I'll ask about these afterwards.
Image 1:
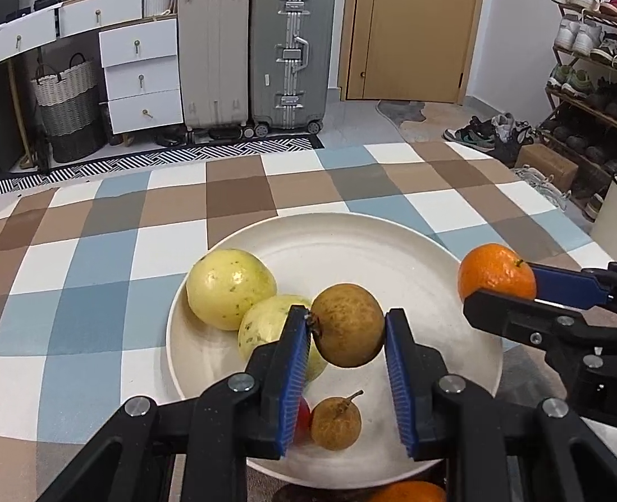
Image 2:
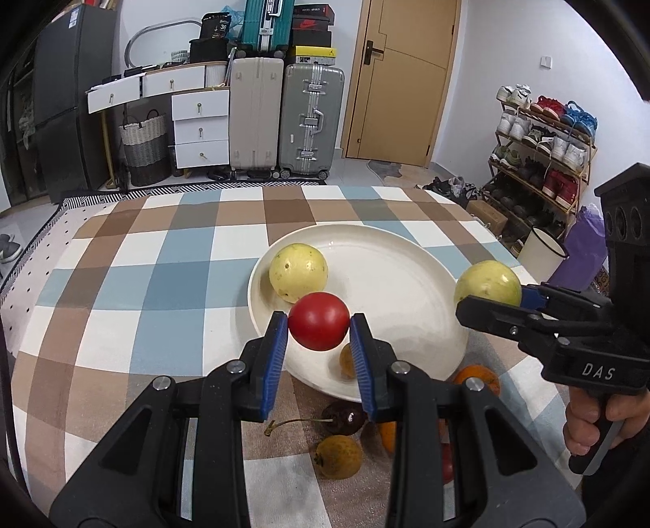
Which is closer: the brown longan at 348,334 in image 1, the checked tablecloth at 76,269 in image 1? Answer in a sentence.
Between the brown longan at 348,334 in image 1 and the checked tablecloth at 76,269 in image 1, the one that comes first in depth is the brown longan.

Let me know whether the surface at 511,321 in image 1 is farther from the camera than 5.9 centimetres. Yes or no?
Yes.

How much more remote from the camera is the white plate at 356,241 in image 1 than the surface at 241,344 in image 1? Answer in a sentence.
The white plate at 356,241 in image 1 sits deeper in the scene than the surface at 241,344 in image 1, by 13.0 centimetres.

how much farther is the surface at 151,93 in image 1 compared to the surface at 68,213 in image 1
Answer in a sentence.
The difference in camera distance, the surface at 151,93 in image 1 minus the surface at 68,213 in image 1, is 118.4 centimetres.

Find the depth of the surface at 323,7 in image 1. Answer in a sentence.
Judging by eye, the surface at 323,7 in image 1 is 137.8 centimetres from the camera.

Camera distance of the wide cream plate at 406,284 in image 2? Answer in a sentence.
The camera sees the wide cream plate at 406,284 in image 2 at a depth of 31.5 centimetres.

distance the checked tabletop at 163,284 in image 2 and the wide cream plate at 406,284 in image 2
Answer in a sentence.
Between the checked tabletop at 163,284 in image 2 and the wide cream plate at 406,284 in image 2, the distance is 31.7 centimetres.

